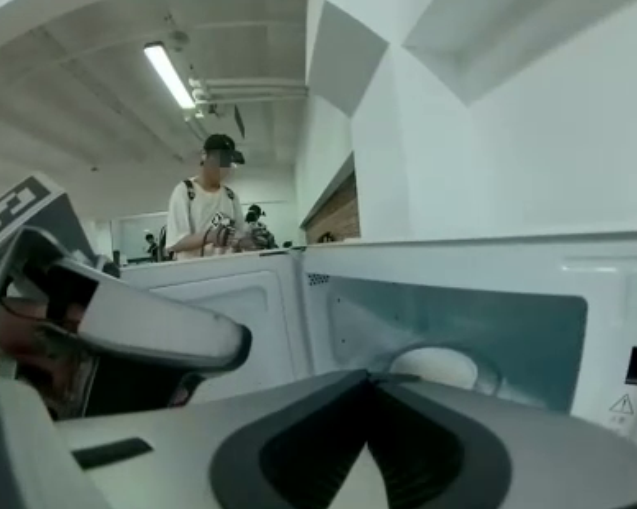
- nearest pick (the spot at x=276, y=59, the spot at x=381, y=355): spot at x=381, y=355
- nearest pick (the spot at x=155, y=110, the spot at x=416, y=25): spot at x=416, y=25
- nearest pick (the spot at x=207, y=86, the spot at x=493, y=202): spot at x=493, y=202
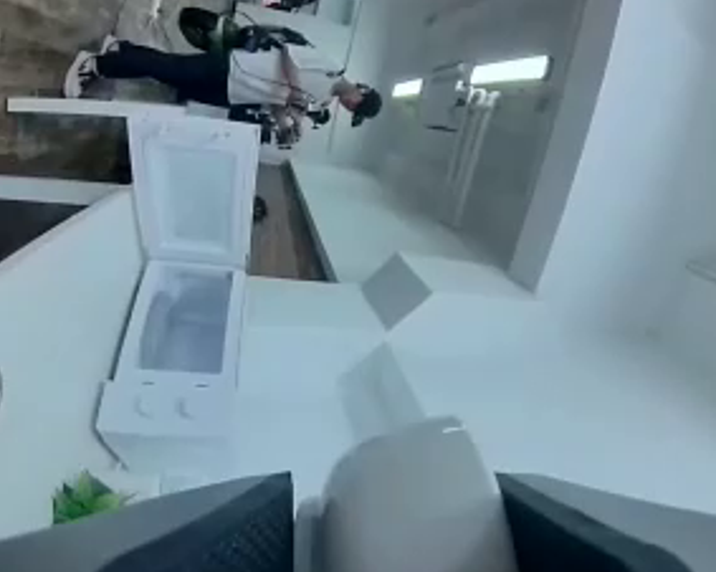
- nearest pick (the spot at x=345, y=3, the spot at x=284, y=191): spot at x=284, y=191
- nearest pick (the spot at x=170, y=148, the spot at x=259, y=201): spot at x=170, y=148
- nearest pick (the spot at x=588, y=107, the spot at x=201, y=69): spot at x=588, y=107
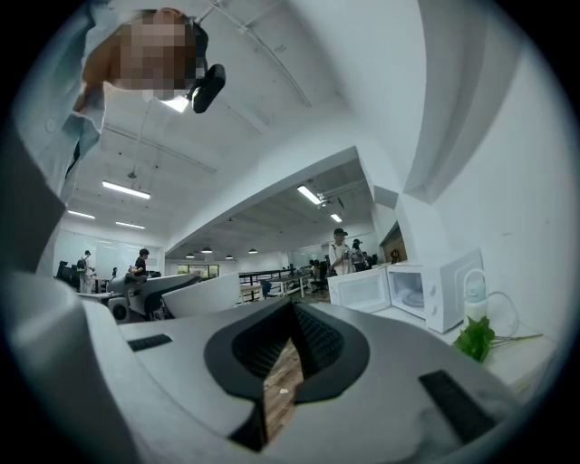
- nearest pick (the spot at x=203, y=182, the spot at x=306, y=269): spot at x=203, y=182
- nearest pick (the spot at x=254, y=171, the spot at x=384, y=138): spot at x=384, y=138
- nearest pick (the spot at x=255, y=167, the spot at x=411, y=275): spot at x=411, y=275
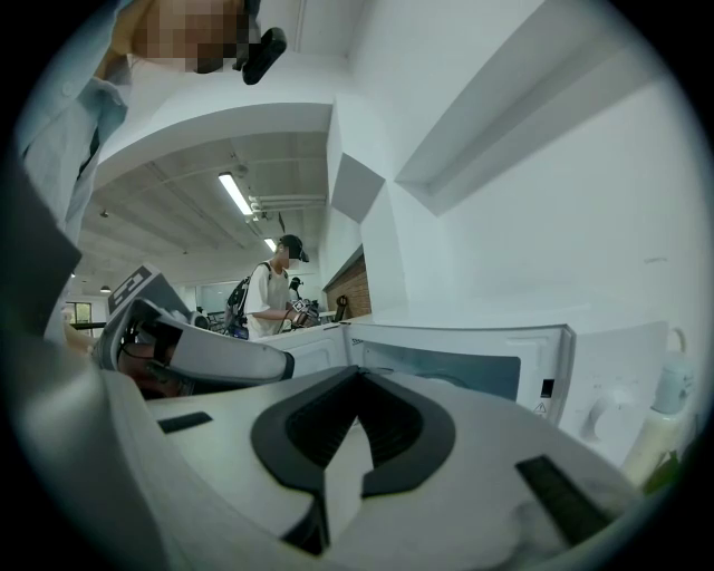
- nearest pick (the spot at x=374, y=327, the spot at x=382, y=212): spot at x=374, y=327
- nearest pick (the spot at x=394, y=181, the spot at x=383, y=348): spot at x=383, y=348
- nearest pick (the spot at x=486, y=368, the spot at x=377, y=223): spot at x=486, y=368
